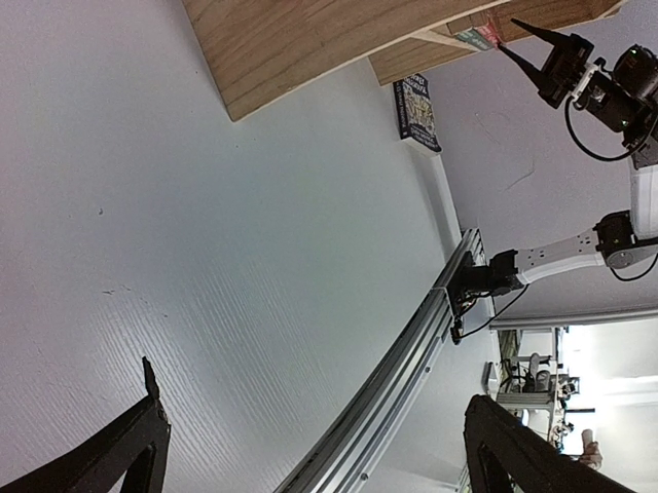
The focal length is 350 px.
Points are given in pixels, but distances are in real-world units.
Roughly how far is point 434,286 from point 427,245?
86 mm

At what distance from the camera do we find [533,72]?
1.126ft

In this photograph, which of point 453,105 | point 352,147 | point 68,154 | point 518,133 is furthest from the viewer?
point 453,105

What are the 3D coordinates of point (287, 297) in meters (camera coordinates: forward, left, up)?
(0.377, 0.035, -0.062)

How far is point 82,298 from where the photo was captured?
21.7cm

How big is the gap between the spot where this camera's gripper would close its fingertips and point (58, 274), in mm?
221

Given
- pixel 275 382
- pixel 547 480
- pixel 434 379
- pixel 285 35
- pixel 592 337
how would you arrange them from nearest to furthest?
pixel 547 480 → pixel 285 35 → pixel 275 382 → pixel 434 379 → pixel 592 337

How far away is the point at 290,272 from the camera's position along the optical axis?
1.270 feet

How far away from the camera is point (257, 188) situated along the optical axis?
364 millimetres

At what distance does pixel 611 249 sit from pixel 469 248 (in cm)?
37.8

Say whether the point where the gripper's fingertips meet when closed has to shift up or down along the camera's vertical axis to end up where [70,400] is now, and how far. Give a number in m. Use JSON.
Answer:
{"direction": "down", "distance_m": 0.064}

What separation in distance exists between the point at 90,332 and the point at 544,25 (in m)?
0.696

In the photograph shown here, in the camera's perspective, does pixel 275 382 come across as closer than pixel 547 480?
No

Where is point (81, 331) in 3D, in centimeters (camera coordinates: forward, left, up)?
(21.2, 17.5, -6.7)

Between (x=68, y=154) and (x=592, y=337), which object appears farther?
(x=592, y=337)

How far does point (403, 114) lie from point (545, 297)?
2.189ft

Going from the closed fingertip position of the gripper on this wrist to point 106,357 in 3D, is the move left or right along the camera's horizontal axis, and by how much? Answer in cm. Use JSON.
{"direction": "left", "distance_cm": 16.2}

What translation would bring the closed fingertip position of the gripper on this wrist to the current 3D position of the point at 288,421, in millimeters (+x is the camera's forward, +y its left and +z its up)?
(259, 35, -147)

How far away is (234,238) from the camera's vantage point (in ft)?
1.100

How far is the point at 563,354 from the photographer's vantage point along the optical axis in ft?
12.342

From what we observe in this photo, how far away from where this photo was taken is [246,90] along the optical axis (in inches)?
12.52

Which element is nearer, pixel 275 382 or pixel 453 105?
pixel 275 382

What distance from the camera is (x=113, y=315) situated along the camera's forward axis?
23.4cm

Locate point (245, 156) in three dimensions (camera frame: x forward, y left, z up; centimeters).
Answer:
(35.6, 7.8, 8.8)

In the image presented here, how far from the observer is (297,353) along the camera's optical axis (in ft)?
1.241

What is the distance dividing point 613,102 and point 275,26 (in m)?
0.414

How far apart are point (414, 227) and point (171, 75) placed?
494 mm
